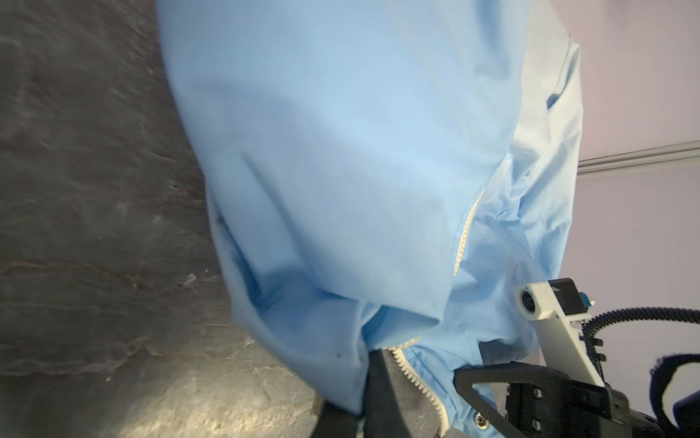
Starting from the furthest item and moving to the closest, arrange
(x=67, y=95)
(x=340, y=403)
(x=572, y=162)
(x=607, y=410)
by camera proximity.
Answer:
(x=572, y=162)
(x=607, y=410)
(x=67, y=95)
(x=340, y=403)

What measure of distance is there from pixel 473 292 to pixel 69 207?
0.278 meters

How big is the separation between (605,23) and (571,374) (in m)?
0.565

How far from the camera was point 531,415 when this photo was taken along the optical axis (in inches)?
7.61

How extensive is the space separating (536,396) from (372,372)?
0.207 meters

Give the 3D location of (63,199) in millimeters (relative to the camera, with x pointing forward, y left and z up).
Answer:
(91, 108, 6)

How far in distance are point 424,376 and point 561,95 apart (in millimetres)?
324

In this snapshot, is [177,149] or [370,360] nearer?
[370,360]

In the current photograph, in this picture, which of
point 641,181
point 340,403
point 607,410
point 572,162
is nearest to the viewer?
point 340,403

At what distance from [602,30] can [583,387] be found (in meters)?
0.577

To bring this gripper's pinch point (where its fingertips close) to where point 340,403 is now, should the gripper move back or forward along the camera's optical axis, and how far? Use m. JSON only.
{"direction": "back", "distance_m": 0.031}

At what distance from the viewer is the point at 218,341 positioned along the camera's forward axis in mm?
122

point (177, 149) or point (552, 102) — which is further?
point (552, 102)

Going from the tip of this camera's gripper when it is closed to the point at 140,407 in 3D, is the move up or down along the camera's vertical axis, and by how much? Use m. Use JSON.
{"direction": "down", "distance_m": 0.023}

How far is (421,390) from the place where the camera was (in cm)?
21.1

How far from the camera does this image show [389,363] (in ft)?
0.645

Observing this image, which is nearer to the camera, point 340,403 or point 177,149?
point 340,403

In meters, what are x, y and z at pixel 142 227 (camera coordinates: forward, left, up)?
(0.105, 0.091, -0.005)

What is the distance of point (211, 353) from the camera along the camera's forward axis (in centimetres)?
12.0

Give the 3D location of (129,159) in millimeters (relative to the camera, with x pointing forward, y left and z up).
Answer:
(104, 95, 22)

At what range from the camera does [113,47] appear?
0.336 ft

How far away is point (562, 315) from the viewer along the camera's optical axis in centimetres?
22.0

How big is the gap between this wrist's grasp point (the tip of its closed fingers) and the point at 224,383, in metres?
0.076

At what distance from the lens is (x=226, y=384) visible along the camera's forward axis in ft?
0.405

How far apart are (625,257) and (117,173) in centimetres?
93.5

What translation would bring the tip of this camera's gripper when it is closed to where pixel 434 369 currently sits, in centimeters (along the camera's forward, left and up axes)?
(11.3, -6.8, -7.0)

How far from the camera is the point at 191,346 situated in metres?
0.115
